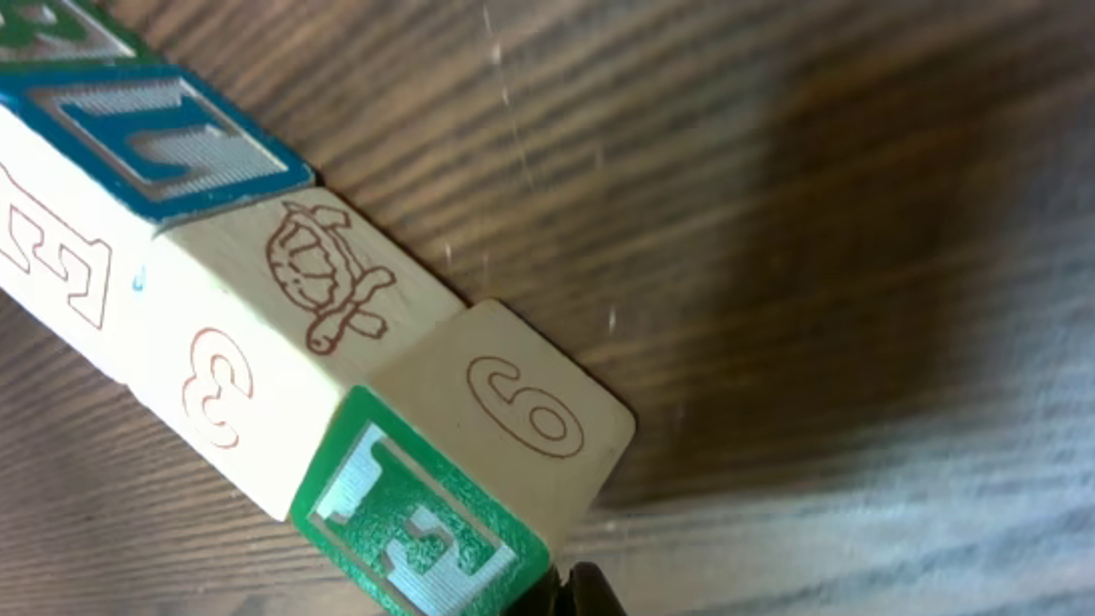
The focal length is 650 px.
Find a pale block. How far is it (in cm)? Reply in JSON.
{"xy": [289, 301], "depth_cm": 8.4}
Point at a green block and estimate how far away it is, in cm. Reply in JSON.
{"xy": [396, 514], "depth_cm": 8.3}
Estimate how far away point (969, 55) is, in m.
0.06
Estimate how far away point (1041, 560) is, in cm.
8.3
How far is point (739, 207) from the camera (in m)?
0.08
